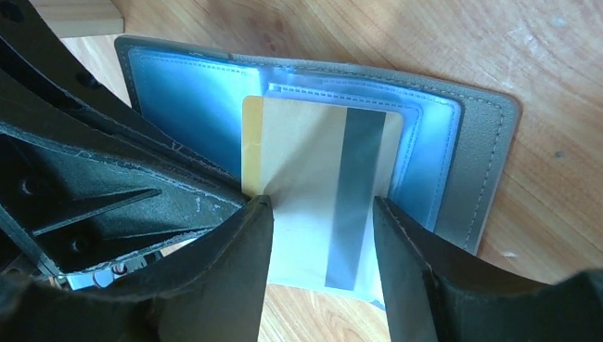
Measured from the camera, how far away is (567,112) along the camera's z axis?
0.101 m

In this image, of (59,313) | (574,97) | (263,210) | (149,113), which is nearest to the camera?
(59,313)

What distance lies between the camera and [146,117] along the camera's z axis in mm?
170

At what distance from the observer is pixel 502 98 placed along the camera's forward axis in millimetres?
111

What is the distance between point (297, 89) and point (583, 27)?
8.7 centimetres

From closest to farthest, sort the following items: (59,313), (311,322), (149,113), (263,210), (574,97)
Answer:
(59,313) → (574,97) → (263,210) → (149,113) → (311,322)

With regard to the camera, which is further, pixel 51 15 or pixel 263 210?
pixel 51 15

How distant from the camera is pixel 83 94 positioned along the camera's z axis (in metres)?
0.150

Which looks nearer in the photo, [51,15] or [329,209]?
[329,209]

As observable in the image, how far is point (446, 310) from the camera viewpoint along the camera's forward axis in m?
0.065

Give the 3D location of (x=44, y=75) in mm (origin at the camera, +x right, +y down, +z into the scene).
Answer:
(-90, -34, 145)

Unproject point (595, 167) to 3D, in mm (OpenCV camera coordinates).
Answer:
(78, -1, 100)

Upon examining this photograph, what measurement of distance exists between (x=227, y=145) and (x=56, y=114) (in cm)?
5.9

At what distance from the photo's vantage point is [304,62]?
14.3cm

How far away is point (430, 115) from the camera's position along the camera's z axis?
123 mm

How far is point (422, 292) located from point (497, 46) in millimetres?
74

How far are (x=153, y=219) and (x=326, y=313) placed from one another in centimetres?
10.7

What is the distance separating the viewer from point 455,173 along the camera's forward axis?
0.408 feet

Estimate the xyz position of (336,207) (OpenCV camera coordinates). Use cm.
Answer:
(1.3, 1.3, 14.6)

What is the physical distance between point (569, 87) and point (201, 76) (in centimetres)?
12.1

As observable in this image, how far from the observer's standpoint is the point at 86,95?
151 millimetres

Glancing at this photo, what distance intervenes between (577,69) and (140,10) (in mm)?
267
